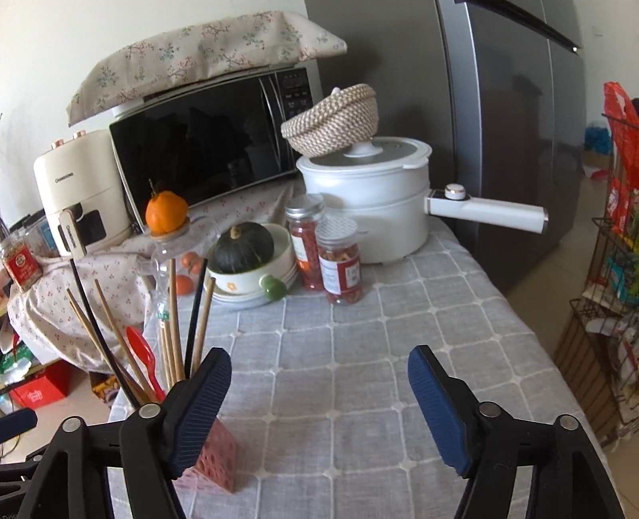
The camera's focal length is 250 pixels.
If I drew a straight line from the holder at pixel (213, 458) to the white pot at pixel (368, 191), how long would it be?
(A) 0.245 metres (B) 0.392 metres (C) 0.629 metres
B
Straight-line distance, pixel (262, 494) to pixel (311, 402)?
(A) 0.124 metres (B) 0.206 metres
A
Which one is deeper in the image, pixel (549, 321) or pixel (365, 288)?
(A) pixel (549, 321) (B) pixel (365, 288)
A
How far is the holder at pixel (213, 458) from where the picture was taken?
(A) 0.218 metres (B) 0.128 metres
A
